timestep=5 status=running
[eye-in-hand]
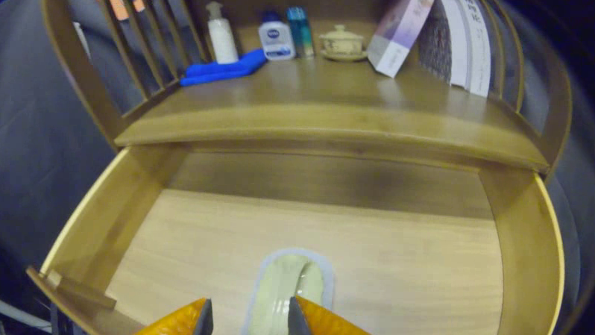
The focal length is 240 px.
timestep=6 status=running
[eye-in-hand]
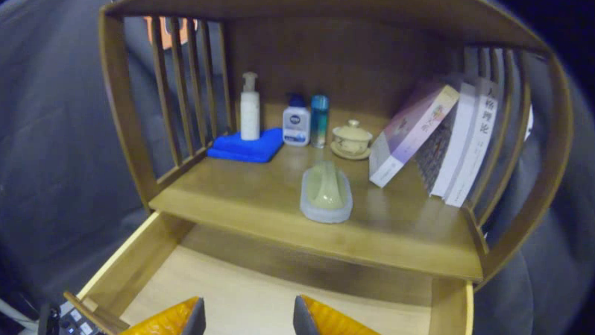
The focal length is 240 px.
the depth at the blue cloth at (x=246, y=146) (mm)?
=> 480 millimetres
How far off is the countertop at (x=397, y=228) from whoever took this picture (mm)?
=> 312 millimetres
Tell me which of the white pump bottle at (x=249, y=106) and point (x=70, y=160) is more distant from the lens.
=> Point (x=70, y=160)
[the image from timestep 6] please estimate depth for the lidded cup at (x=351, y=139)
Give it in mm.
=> 468 millimetres
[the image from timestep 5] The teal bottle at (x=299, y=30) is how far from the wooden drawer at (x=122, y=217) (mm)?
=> 479 millimetres
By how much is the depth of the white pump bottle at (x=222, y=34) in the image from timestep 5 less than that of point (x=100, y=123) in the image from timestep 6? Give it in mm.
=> 439 millimetres
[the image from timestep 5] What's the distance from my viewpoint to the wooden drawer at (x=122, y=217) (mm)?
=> 248 millimetres
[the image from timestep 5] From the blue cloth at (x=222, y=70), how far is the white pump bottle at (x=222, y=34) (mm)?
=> 123 millimetres
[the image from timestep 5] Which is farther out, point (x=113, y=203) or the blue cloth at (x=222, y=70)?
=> The blue cloth at (x=222, y=70)
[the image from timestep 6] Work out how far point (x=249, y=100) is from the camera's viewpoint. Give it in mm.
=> 518 millimetres
